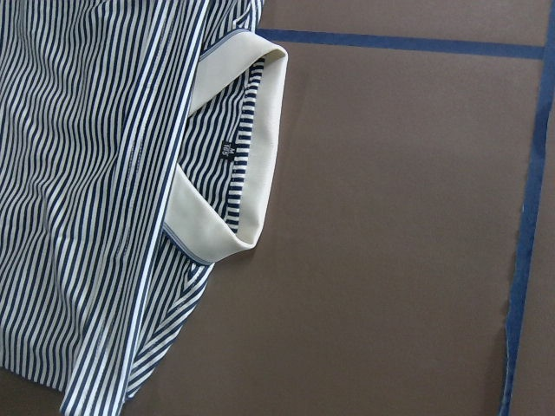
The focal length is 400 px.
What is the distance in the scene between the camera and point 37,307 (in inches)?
12.72

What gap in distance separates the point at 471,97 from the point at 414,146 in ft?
0.174

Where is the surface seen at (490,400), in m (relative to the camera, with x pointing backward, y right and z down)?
(-0.258, 0.137, 0.126)

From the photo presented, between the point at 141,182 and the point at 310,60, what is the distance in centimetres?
16.5

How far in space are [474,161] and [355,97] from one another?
0.320 feet

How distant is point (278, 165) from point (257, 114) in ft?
0.140

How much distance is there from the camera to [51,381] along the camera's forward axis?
316 millimetres

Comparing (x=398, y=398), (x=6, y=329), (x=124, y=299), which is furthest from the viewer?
(x=6, y=329)

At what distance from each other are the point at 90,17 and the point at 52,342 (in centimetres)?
28.2

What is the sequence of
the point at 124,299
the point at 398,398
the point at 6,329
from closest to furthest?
the point at 398,398 → the point at 124,299 → the point at 6,329

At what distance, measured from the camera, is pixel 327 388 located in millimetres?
281

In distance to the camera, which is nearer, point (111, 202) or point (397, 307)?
point (397, 307)

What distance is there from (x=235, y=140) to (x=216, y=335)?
15.0 centimetres

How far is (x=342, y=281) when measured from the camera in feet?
0.950

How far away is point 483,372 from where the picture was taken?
0.262 metres

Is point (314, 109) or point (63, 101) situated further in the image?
point (63, 101)

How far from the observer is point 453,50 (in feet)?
0.971

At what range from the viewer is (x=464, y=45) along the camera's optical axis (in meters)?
0.295

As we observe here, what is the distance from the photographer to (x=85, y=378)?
0.290 meters

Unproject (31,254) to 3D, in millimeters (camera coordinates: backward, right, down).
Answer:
(-330, -204, 39)

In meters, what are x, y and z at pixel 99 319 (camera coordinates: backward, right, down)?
(-0.300, -0.134, 0.085)

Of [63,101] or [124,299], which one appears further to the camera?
[63,101]

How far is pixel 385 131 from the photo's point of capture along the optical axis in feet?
0.978
